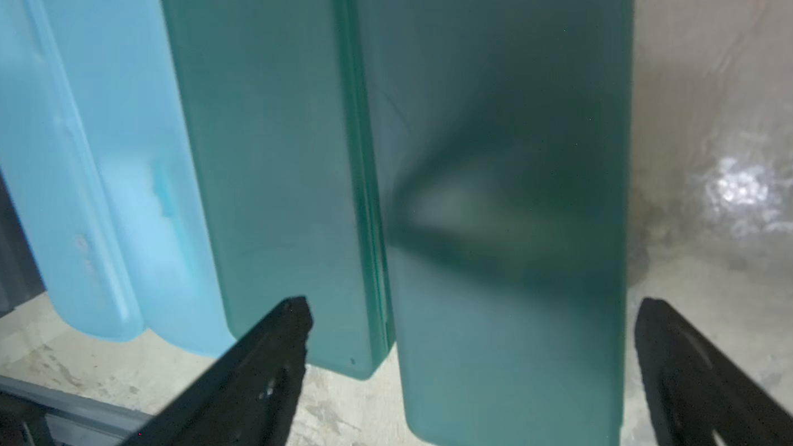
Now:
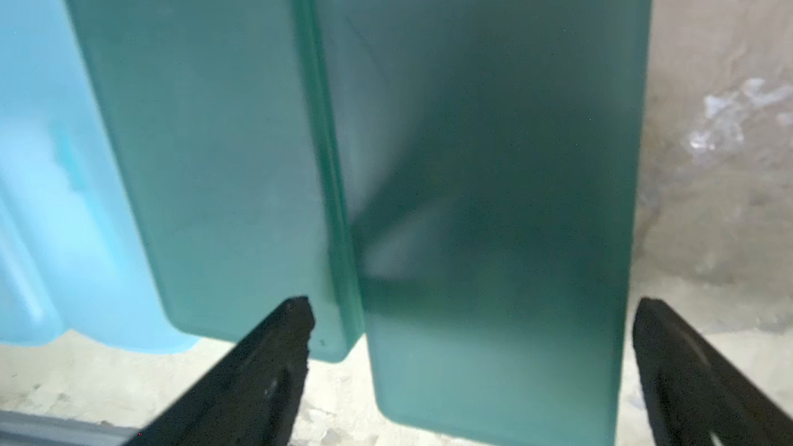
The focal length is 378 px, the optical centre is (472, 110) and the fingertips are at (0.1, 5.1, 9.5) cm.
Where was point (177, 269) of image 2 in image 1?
[240, 287]
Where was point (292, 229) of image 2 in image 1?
[333, 257]
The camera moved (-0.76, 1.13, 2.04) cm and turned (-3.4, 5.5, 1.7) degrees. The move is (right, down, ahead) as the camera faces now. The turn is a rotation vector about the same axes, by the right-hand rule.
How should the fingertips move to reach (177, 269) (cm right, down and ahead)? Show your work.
Same point in image 1: (240, 287)
Lens distortion: small
Corrected for the turn = (240, 287) rotated by (3.4, -5.5, -1.7) degrees = (200, 278)
Disparity in x = 200 − 177 = 23 px
Pixels from centre = 200 − 472 = -272 px
Depth = (focal length × move right − pixels from centre × move ahead) / disparity = (378 × (-0.76) − (-272) × 2.04) / 23 = (-287.28 − (-554.88)) / 23 = 267.6 / 23 = 11.6 cm
Right of the camera ≈ -9.1 cm
Down from the camera ≈ 4.6 cm
From the fingertips = (right, down, depth) − fingertips = (-9.1, 4.6, 11.6) − (0.1, 5.1, 9.5) = (-9.2, -0.5, 2.1) cm
Between the fingers? no
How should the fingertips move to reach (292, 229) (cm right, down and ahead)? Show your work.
Same point in image 1: (333, 257)
Lens distortion: small, but non-square pixels can throw off triangulation
Depth by eye ≈ 10.7 cm
Right of the camera ≈ -5.1 cm
Down from the camera ≈ 3.1 cm
From the fingertips = (right, down, depth) − fingertips = (-5.1, 3.1, 10.7) − (0.1, 5.1, 9.5) = (-5.2, -2.0, 1.2) cm
Between the fingers? no
